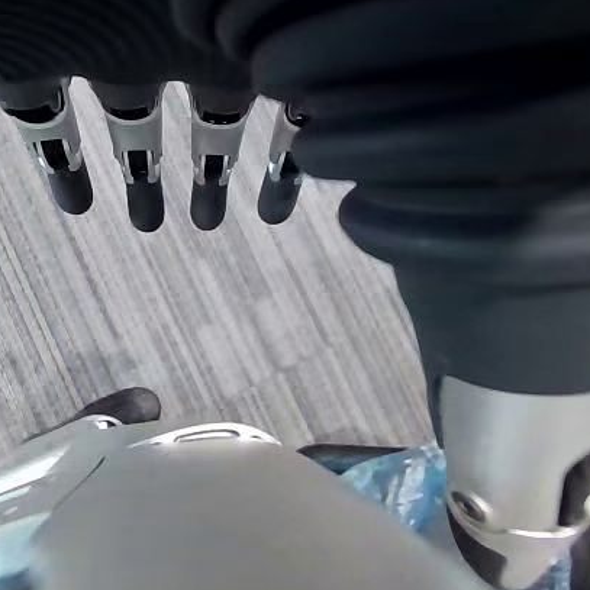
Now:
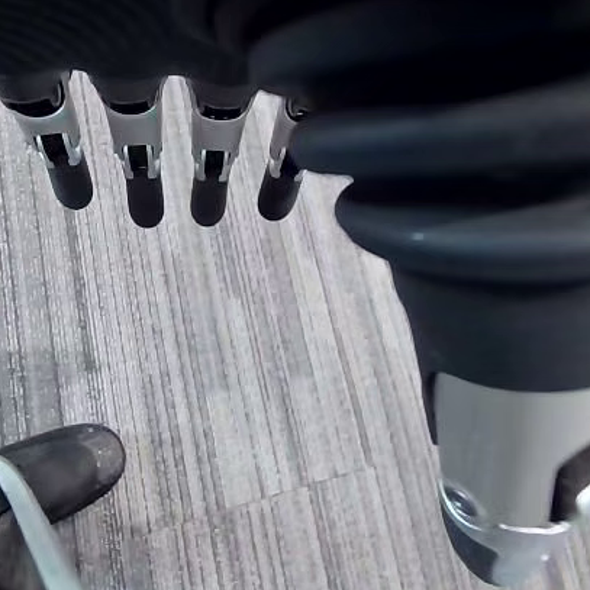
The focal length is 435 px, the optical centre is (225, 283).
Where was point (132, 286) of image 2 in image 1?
[128, 275]
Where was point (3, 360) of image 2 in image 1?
[62, 344]
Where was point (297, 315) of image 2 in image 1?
[250, 258]
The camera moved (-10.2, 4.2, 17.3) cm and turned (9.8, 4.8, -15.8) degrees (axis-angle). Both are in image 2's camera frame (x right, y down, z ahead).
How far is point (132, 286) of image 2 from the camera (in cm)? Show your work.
Same point in image 1: (128, 275)
Lens distortion: small
Without the rotation = (128, 275) rotated by (-9.8, -4.8, 15.8) degrees = (84, 317)
Parallax in x = 84 − 132 = -48 px
Pixels from centre = 84 − 225 = -141 px
Depth = (focal length × move right − pixels from centre × move ahead) / parallax = (435 × (-10.2) − (-141) × 17.3) / (-48) = (-4437 − (-2439.3)) / (-48) = -1997.7 / (-48) = 41.6 cm
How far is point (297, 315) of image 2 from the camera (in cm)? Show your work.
Same point in image 1: (250, 258)
Lens distortion: small
Without the rotation = (250, 258) rotated by (-9.8, -4.8, 15.8) degrees = (210, 335)
Parallax in x = 210 − 297 = -87 px
Pixels from centre = 210 − 225 = -15 px
Depth = (focal length × move right − pixels from centre × move ahead) / parallax = (435 × (-10.2) − (-15) × 17.3) / (-87) = (-4437 − (-259.5)) / (-87) = -4177.5 / (-87) = 48.0 cm
